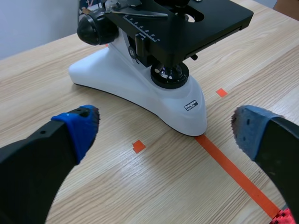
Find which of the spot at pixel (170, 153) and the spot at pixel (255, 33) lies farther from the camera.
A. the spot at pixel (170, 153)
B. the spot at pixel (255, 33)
B.

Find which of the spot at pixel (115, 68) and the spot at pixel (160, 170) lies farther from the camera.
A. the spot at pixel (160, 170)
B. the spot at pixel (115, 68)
B.

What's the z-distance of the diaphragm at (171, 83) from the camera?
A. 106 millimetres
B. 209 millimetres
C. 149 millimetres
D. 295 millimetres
D.

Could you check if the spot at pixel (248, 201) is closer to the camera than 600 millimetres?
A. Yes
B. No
A.

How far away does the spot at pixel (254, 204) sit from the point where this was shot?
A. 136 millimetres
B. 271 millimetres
B.

